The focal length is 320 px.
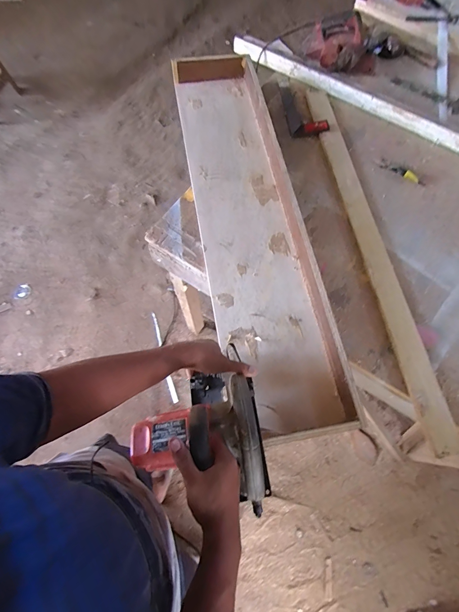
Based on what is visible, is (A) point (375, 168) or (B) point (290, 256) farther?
(A) point (375, 168)

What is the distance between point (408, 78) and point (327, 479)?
154.3 centimetres

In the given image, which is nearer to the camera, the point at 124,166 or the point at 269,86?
the point at 269,86

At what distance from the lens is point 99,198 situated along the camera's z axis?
180.0 cm

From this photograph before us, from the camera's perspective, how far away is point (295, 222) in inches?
32.18

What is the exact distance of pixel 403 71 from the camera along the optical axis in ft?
3.779

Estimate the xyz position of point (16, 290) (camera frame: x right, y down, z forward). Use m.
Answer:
(-1.050, -0.074, 1.575)

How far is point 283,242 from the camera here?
867 mm

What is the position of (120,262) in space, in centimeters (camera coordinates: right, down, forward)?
(-57.2, -22.9, 168.2)

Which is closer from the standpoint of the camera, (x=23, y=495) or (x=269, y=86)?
(x=23, y=495)

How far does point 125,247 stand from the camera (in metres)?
1.730

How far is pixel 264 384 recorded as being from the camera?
2.357 ft

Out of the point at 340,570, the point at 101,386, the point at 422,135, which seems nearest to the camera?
the point at 101,386

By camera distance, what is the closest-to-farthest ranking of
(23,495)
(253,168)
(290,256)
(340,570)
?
(23,495) → (290,256) → (253,168) → (340,570)

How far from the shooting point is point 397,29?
48.75 inches

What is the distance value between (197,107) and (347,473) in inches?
57.72

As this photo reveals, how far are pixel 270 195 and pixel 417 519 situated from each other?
1.331 meters

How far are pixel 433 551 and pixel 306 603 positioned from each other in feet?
1.708

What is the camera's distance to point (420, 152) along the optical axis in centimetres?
104.0

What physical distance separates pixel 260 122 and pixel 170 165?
42.47 inches

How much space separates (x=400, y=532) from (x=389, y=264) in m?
1.068

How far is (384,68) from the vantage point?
1.147 metres

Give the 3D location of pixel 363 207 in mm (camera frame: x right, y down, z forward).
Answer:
(392, -288, 935)
